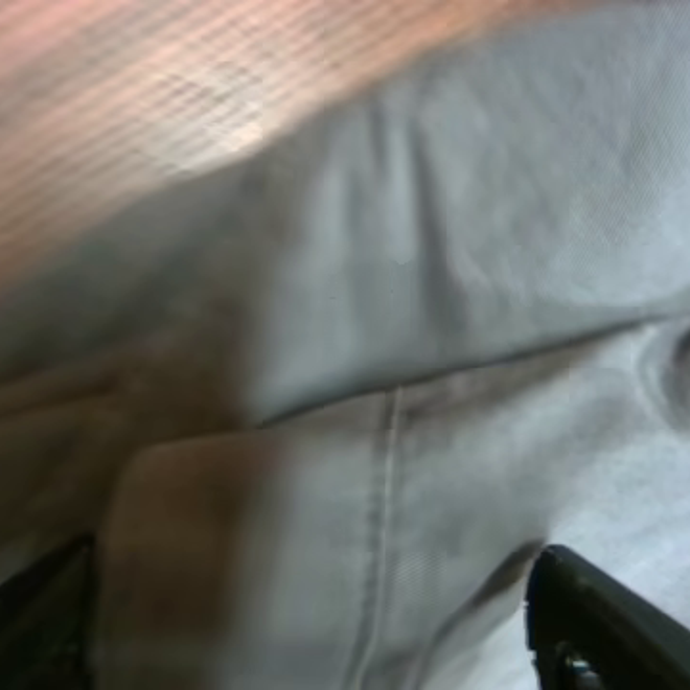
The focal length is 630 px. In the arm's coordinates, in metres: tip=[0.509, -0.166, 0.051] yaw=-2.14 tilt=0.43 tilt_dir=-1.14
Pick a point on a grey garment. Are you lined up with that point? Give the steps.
Grey garment: at (526, 319)
Going straight down, the gripper lands at: (274, 480)
Gap right in the image ~ 0.063 m
Gap up in the image ~ 0.035 m
Image right, in the arm's axes = (cos(yaw), sin(yaw)) = (cos(-2.14), sin(-2.14)) = (-0.539, -0.842)
Image up, in the arm's axes = (-sin(yaw), cos(yaw)) = (0.842, -0.539)
Move = gap right * image right + gap up * image up = 0.063 * (-0.539, -0.842) + 0.035 * (0.842, -0.539) = (-0.004, -0.072) m
New position = tip + move = (0.509, -0.166) + (-0.004, -0.072) = (0.505, -0.238) m
Distance to move = sqrt((-0.004)**2 + (-0.072)**2) = 0.072 m
Lined up (within 0.02 m)? 0.072 >= 0.02, so no
